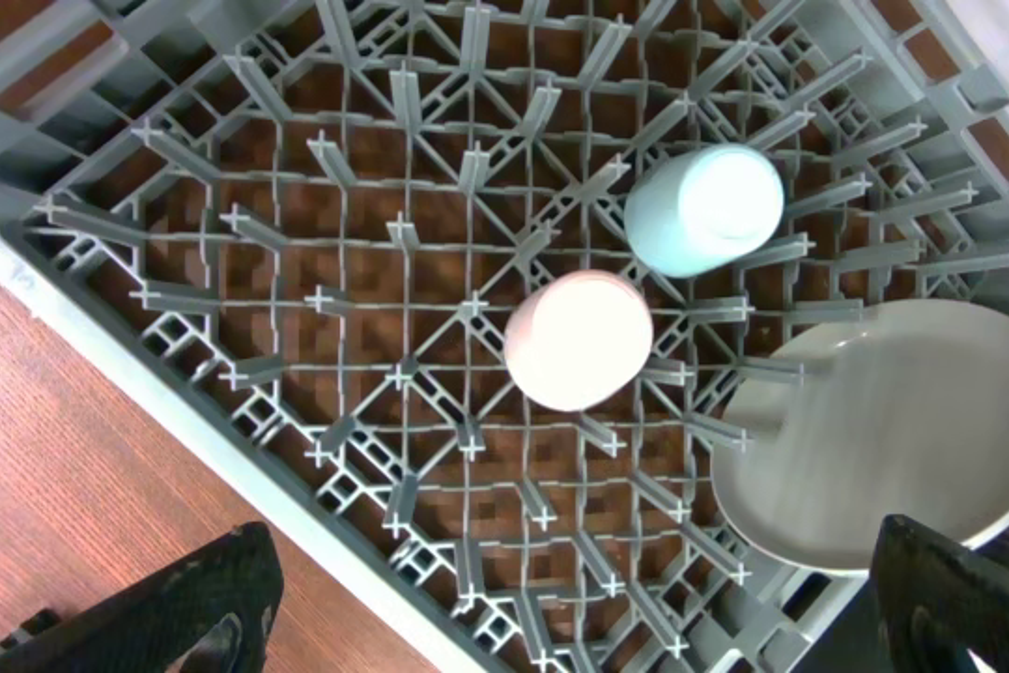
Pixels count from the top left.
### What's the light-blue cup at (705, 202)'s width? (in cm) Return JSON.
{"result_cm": 6.1}

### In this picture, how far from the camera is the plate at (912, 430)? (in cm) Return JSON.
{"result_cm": 32.6}

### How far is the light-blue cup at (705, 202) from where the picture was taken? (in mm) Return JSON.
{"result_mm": 308}

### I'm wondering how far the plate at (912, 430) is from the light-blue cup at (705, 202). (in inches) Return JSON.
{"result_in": 6.6}

